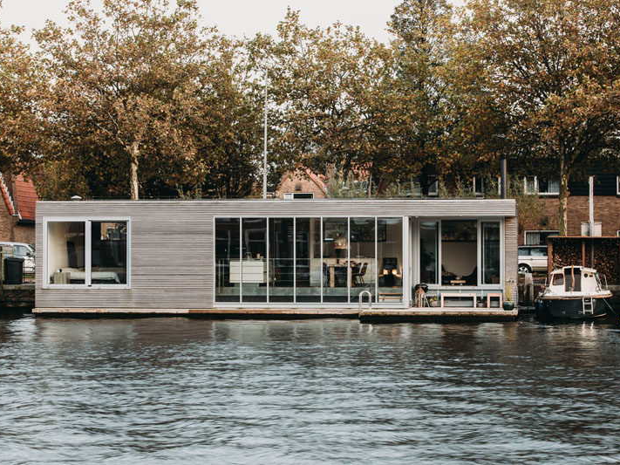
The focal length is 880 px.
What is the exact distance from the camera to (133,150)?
136 ft

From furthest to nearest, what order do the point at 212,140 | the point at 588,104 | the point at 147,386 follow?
the point at 212,140, the point at 588,104, the point at 147,386

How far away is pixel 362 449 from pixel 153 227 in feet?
62.6

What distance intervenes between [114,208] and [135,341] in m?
8.24

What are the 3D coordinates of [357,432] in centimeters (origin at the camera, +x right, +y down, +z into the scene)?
(61, 259, 1145)

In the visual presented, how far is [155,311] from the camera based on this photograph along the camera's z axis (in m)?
28.2

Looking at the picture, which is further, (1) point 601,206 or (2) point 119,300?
(1) point 601,206

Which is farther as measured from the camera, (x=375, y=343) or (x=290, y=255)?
(x=290, y=255)

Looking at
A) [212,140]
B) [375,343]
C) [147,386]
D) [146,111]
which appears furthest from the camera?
[212,140]

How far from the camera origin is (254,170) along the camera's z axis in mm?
52276

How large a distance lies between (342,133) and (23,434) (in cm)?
3403

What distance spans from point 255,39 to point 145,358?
3197 centimetres

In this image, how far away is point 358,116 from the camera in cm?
4485

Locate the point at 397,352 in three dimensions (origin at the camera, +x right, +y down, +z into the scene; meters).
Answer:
(1.90, 2.62, 19.24)

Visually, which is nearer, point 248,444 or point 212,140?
point 248,444

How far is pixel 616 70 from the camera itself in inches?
1448

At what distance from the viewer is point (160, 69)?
42.0m

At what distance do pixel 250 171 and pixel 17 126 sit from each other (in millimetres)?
18475

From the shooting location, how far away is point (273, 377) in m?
15.8

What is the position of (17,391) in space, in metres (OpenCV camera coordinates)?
(-4.82, 2.62, 14.56)

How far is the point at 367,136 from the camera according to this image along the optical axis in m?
45.8

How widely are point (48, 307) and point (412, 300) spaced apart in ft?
38.4

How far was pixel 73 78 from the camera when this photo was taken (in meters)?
42.1
